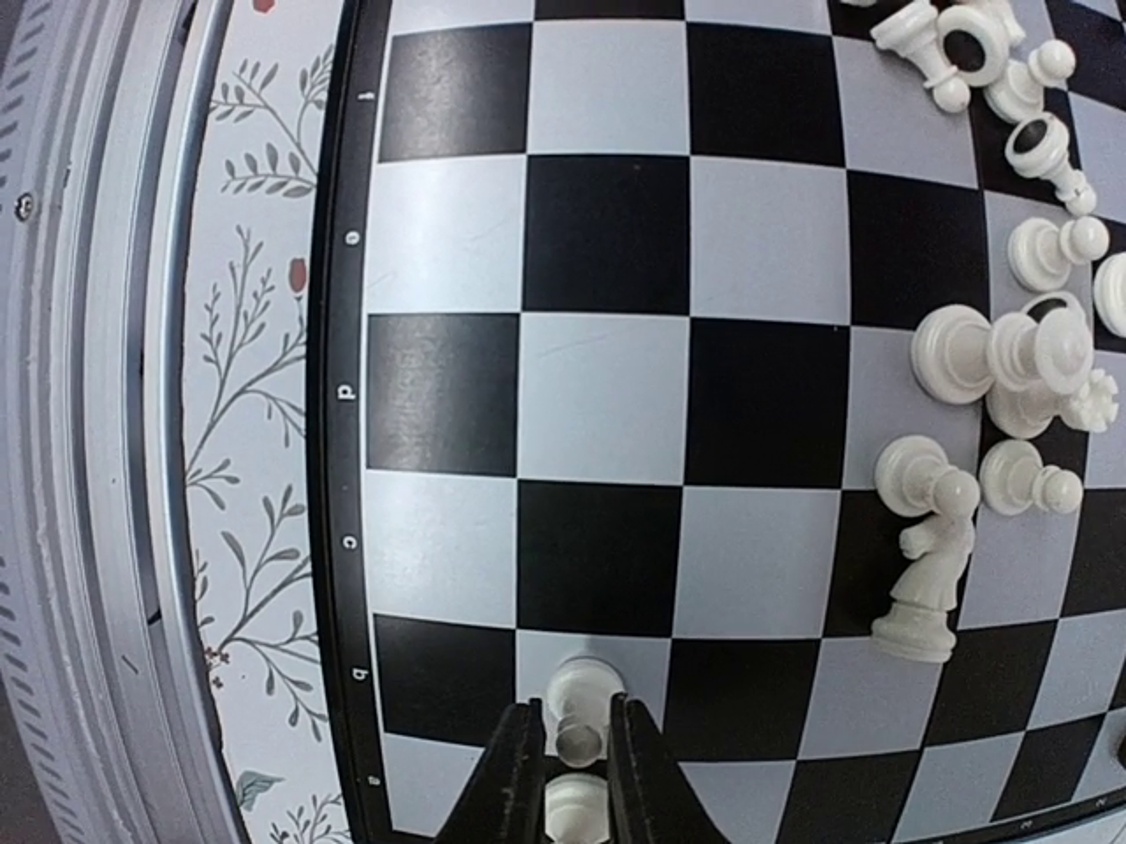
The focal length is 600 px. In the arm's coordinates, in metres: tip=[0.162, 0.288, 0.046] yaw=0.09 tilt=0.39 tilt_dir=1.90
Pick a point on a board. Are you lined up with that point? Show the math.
Board: at (639, 247)
Spot straight below the gripper: (581, 680)
Error right in the picture ≈ 0.013 m
Error up in the picture ≈ 0.083 m
Picture right, in the arm's axes = (cos(yaw), sin(yaw)) = (cos(0.09), sin(0.09)) = (0.996, 0.090)
Picture up, in the arm's axes = (-sin(yaw), cos(yaw)) = (-0.090, 0.996)
Move = error right × picture right + error up × picture up = 0.013 × (0.996, 0.090) + 0.083 × (-0.090, 0.996) = (0.005, 0.084) m
Target = tip + move = (0.162, 0.288) + (0.005, 0.084) = (0.167, 0.372) m
Length of the move = √(0.005² + 0.084²) = 0.084 m
Lined up (within 0.02 m)? 0.084 ≥ 0.02, so no
